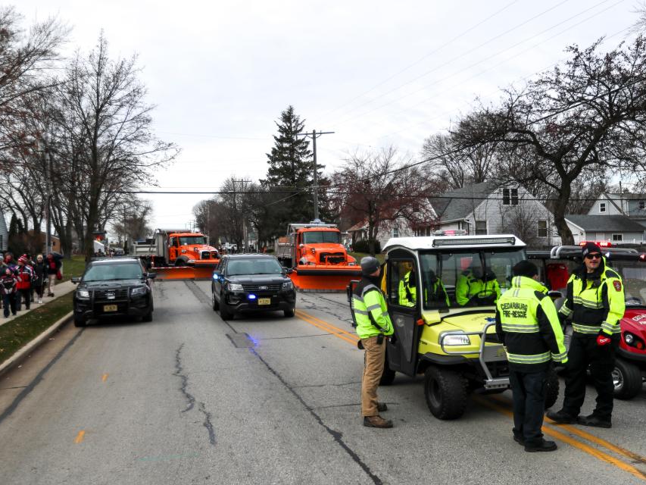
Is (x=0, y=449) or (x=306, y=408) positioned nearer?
(x=0, y=449)

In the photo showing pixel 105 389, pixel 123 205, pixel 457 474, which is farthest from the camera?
pixel 123 205

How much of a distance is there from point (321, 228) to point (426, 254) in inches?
864

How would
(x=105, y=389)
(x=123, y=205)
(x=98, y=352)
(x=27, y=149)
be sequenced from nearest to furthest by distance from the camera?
(x=105, y=389) → (x=98, y=352) → (x=27, y=149) → (x=123, y=205)

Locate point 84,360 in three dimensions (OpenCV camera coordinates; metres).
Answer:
(-4.20, 2.07, 10.70)

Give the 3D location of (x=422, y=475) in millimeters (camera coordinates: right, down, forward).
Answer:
(802, 1883, 4893)

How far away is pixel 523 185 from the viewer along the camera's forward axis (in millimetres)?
30571

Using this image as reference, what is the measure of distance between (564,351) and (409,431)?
1733mm

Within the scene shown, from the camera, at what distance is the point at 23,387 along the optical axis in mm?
8686

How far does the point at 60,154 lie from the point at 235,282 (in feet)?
65.6

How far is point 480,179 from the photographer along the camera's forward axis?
216ft

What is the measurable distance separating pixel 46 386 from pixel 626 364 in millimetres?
7712

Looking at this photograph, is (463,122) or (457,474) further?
(463,122)

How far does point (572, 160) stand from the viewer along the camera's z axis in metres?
29.9

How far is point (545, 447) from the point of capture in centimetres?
537

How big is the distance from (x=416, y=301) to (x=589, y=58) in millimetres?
23811

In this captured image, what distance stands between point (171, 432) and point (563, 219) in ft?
91.6

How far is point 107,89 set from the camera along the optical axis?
1690 inches

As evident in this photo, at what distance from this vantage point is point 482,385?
6.37 metres

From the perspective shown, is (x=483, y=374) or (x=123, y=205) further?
(x=123, y=205)

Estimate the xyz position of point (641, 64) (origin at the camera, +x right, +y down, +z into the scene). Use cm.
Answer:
(1339, -749, 2535)

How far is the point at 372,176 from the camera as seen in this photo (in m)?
48.3

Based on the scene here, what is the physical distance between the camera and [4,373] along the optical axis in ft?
31.5
